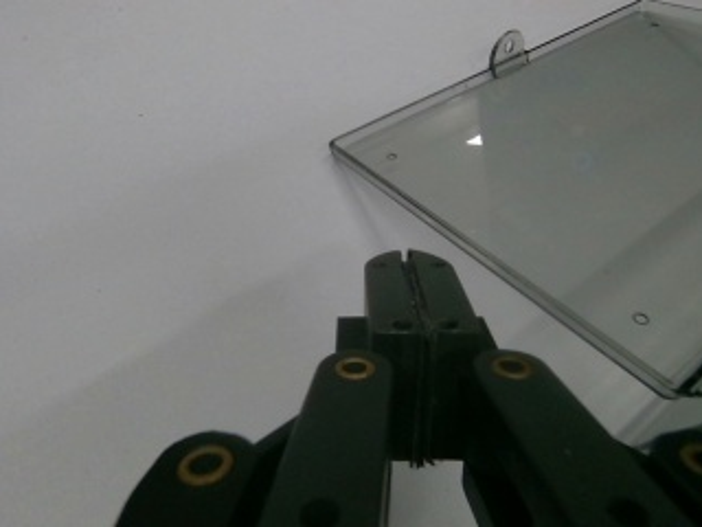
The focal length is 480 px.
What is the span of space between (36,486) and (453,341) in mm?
102

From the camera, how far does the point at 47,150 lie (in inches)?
6.13

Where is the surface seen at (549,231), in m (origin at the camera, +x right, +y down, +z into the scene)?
(0.065, -0.010, 0.154)

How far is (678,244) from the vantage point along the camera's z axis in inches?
6.12

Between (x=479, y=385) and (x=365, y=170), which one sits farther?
(x=365, y=170)

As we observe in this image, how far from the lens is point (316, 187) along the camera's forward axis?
0.514 ft

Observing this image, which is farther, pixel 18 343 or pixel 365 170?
pixel 365 170

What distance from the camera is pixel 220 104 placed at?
0.17 m

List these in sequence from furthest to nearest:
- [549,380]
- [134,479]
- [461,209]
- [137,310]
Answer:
[461,209] → [137,310] → [134,479] → [549,380]

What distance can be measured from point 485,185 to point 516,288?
0.04 meters

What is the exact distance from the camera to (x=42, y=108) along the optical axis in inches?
6.48

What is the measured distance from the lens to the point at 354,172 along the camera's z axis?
6.34 inches

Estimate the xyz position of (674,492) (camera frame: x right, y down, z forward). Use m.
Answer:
(0.035, 0.025, 0.051)

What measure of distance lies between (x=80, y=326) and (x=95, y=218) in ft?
0.12

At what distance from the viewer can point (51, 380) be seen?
119mm

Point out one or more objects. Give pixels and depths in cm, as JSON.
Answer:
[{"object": "lid", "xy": [615, 187], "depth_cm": 16.6}]

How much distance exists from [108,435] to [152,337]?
2.6 centimetres

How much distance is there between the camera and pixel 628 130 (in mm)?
182
